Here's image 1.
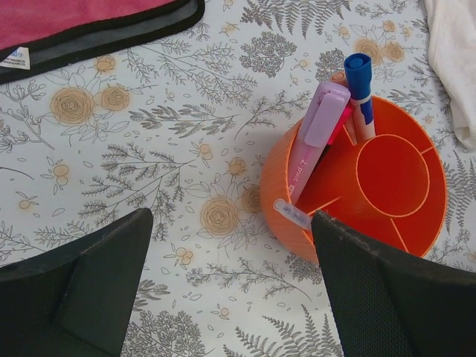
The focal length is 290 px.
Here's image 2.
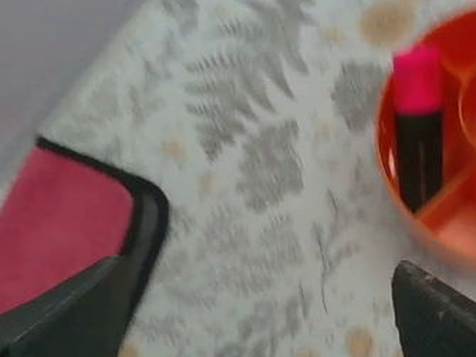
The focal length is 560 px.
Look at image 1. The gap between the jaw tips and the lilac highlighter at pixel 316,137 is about 103 mm.
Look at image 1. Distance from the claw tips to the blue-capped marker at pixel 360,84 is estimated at 132 mm.
